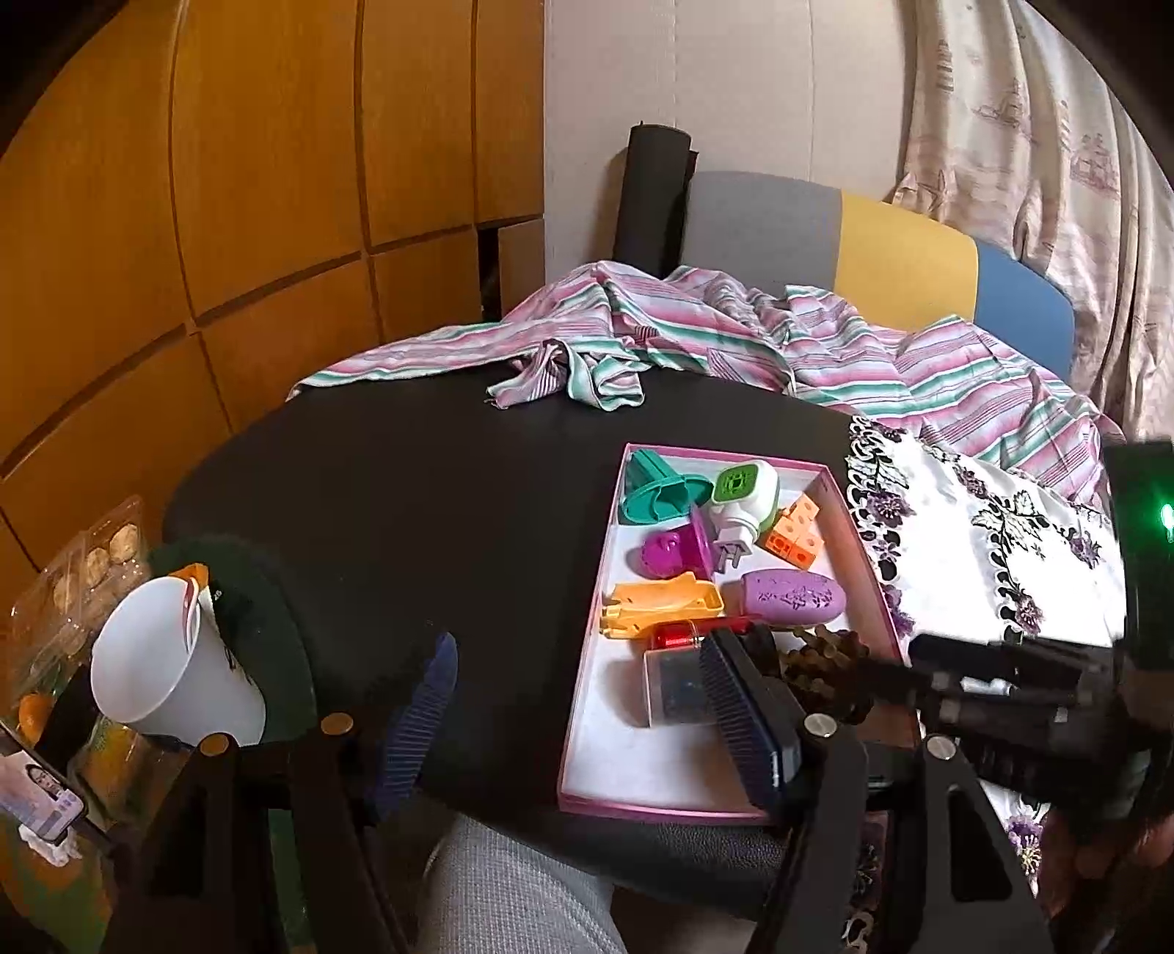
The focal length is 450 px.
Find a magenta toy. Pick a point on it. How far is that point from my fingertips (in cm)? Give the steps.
Where the fingertips would meet: at (576, 629), depth ≈ 13.1 cm
Magenta toy: at (679, 551), depth ≈ 29.9 cm
Forward = object depth - fingertip depth = 29.9 - 13.1 = 16.8 cm
Right of the fingertips ≈ 6.9 cm
Down from the fingertips ≈ -0.8 cm
Distance = √(forward² + right² + down²) = √(16.8² + 6.9² + (-0.8)²) = 18.2 cm
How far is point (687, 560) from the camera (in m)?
0.29
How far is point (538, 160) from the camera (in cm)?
109.6
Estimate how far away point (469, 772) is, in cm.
21.1
